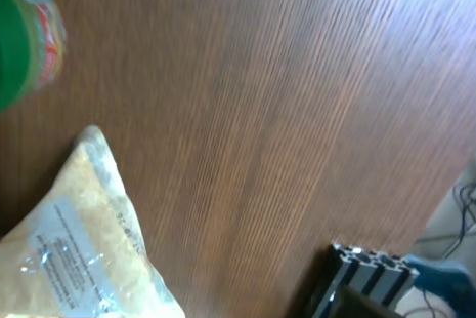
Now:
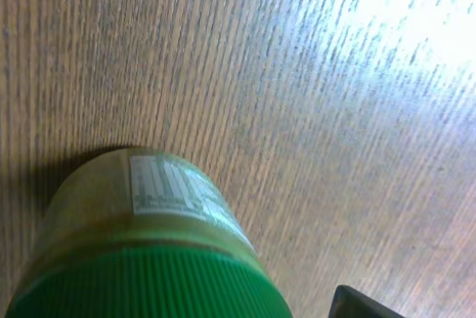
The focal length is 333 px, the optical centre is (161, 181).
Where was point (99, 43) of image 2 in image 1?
out of view
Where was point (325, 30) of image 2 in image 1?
out of view
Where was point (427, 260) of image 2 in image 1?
[237, 96]
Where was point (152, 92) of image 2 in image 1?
out of view
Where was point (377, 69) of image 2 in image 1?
out of view
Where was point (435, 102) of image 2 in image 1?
out of view
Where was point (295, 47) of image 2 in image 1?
out of view
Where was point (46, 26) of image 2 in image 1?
out of view
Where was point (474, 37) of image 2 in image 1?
out of view
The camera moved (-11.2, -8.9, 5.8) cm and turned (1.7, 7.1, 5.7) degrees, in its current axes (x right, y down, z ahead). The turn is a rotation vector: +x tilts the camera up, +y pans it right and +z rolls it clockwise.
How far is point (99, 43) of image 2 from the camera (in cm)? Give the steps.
Match in image 1: out of view, so can't triangulate
Depth: about 10.5 cm
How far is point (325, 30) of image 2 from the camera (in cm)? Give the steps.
Match in image 1: out of view, so can't triangulate
Depth: about 11.0 cm
